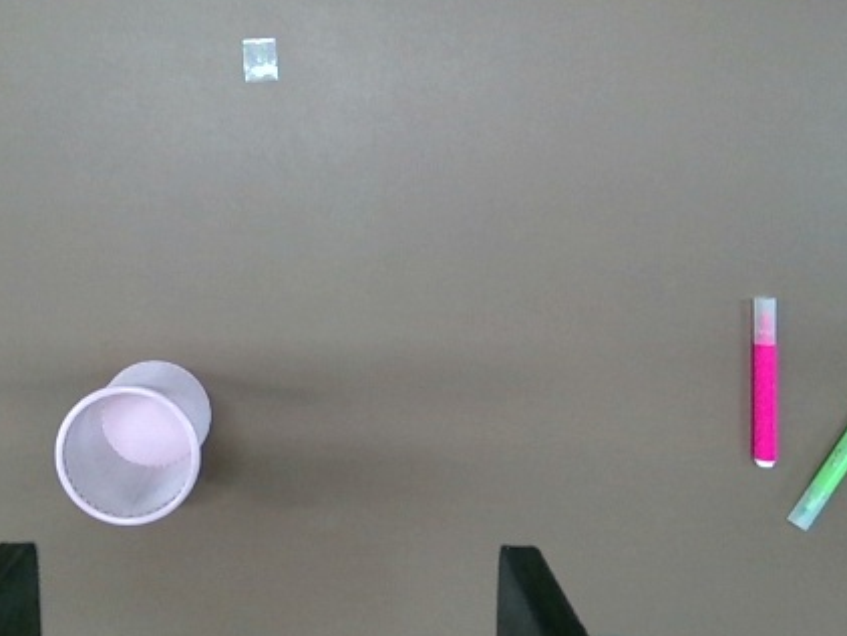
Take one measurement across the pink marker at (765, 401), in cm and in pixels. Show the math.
Physical span ~ 13.0 cm
Opposite edges: (765, 296), (765, 465)
Span in pixels = 465 - 296 = 169 px
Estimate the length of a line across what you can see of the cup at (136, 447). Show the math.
Physical span ~ 11.6 cm
Opposite edges: (69, 496), (206, 397)
Span in pixels = sqrt((206 - 69)**2 + (496 - 397)**2) = 169 px
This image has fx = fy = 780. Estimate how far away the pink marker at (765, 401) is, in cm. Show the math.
Depth = focal length * physical span / span in pixels = 780 * 13.0 / 169 = 60.0 cm
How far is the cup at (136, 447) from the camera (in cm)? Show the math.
Depth = focal length * physical span / span in pixels = 780 * 11.6 / 169 = 53.5 cm
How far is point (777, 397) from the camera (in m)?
0.597
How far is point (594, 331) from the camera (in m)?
0.590
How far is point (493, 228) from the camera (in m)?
0.581
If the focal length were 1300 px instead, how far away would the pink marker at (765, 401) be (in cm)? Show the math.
Depth = focal length * physical span / span in pixels = 1300 * 13.0 / 169 = 100.0 cm
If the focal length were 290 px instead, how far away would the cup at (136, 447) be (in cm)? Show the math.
Depth = focal length * physical span / span in pixels = 290 * 11.6 / 169 = 19.9 cm
